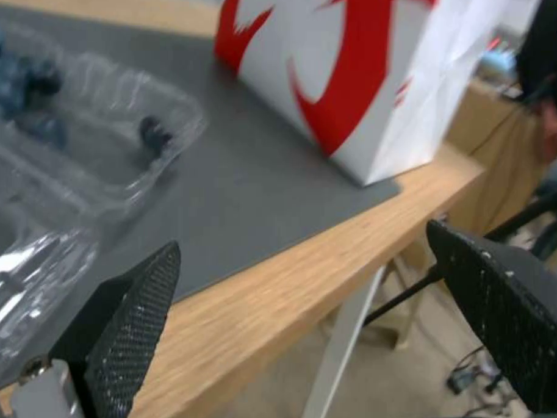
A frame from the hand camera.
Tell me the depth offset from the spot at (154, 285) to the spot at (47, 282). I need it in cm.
3.2 cm

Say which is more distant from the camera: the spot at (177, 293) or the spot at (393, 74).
the spot at (393, 74)

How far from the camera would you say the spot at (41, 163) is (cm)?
17.3 cm

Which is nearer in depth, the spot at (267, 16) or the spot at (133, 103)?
the spot at (133, 103)

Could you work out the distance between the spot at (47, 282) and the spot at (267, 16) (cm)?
30.6 cm

